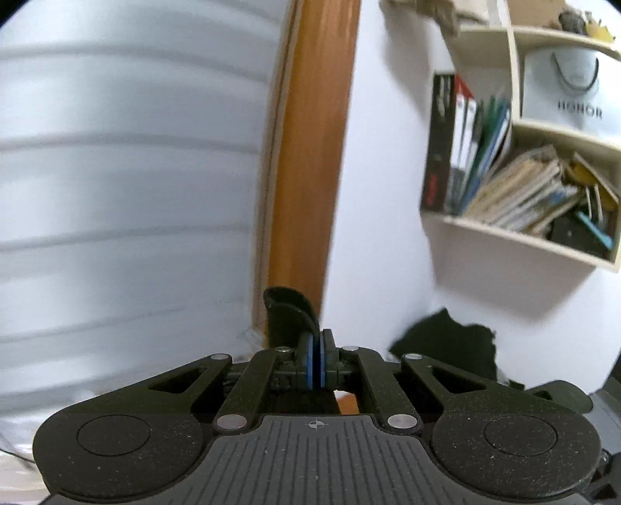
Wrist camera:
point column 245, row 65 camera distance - 35 cm
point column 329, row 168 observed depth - 43 cm
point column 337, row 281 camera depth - 55 cm
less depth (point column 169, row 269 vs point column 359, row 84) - point column 169, row 269
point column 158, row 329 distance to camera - 38 cm
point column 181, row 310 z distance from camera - 40 cm
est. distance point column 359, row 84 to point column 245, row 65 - 21 cm
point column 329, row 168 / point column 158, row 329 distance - 35 cm
